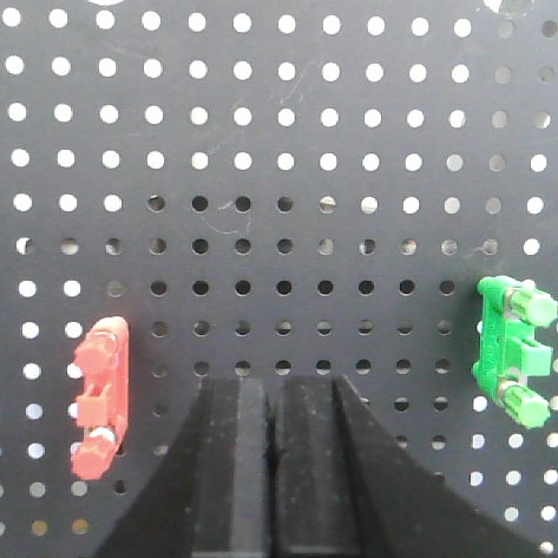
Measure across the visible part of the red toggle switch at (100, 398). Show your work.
Actual size ≈ 5.4 cm
Endpoints: (100, 320), (100, 477)
Apparent size = 477 − 320 = 157 px
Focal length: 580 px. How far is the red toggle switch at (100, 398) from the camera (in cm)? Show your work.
Distance from the camera = focal length × actual size ÷ apparent size = 580 × 5.4 ÷ 157 = 19.9 cm
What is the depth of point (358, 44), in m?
0.21
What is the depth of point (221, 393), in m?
0.10
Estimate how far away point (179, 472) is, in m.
0.08
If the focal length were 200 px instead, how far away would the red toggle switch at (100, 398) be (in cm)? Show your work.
Distance from the camera = focal length × actual size ÷ apparent size = 200 × 5.4 ÷ 157 = 6.9 cm
